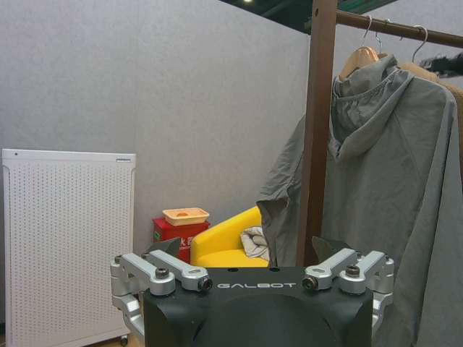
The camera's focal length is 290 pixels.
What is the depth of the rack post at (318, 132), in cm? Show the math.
True size ≈ 4.5 cm
Opposite edges: (305, 132), (328, 133)
Size in the image = √((328 − 305)² + (133 − 132)²) = 23 px
Distance = focal length × true size ÷ size in the image = 290 × 4.5 ÷ 23 = 56.7 cm
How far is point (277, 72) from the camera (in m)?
2.414
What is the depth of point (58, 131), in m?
1.648
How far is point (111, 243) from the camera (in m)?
1.473
